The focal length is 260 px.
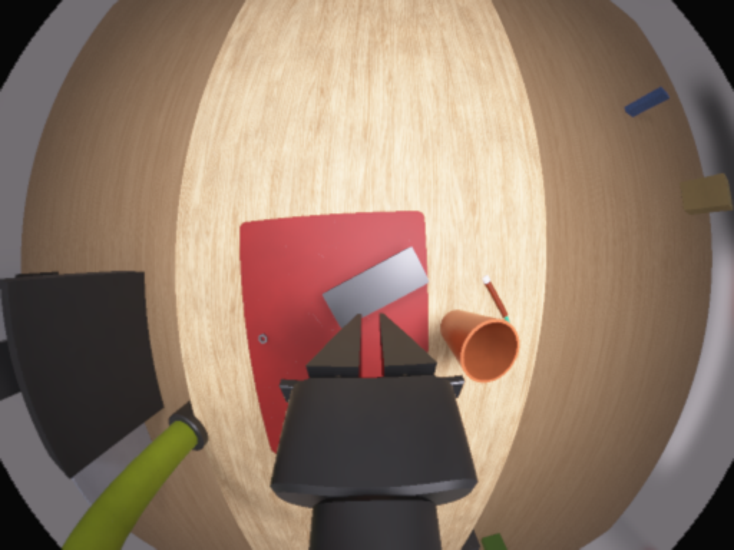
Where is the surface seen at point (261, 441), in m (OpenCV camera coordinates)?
(-0.187, 0.296, 0.358)

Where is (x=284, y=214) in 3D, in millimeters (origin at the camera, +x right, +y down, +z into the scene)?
(-116, -86, 339)

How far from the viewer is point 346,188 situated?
338 mm

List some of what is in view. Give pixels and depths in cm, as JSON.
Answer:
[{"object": "marker", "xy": [495, 297], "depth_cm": 33.5}, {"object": "cup", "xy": [483, 347], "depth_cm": 29.5}, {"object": "block", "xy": [376, 287], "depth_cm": 30.0}]

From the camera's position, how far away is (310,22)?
1.044ft

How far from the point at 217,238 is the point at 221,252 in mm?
24

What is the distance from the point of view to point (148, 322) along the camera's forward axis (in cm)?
99.9

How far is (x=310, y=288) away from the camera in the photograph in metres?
0.342

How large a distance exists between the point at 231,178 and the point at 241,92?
0.171 m

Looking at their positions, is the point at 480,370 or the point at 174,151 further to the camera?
the point at 174,151

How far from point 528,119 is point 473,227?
0.811ft

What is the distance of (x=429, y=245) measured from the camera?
342 millimetres

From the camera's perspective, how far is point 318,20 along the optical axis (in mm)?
318

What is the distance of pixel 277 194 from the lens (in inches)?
13.29

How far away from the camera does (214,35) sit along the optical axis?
0.908 m

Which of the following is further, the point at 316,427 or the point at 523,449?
the point at 523,449

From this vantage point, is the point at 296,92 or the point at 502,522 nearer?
the point at 296,92

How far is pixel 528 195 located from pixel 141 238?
62.97 inches
